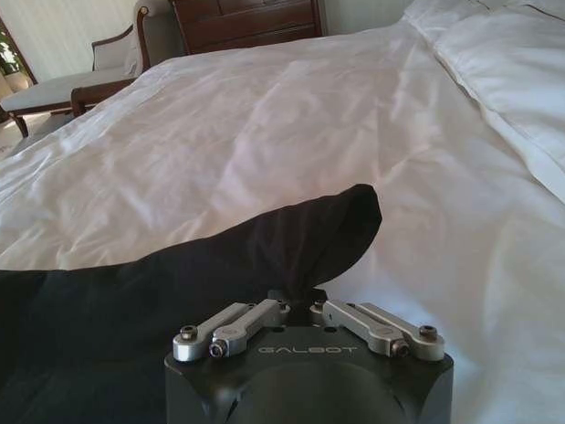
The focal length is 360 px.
Checking: how far is the spot at pixel 138,110 from my camera right now? (in millimeters)
Answer: approx. 949 millimeters
Given the spot at pixel 344,54 and the spot at pixel 560,236, return the one closer to the camera.
Answer: the spot at pixel 560,236
Quick one: depth of the spot at pixel 170,52? (in millimeters)
Answer: approx. 3077 millimeters
Give the range difference of the spot at pixel 449,303 relative to the spot at pixel 473,369. (in millimeters)
Answer: approx. 39 millimeters
Estimate the distance between the camera and the spot at pixel 106,37. (in millimeters)
Answer: approx. 3511 millimeters
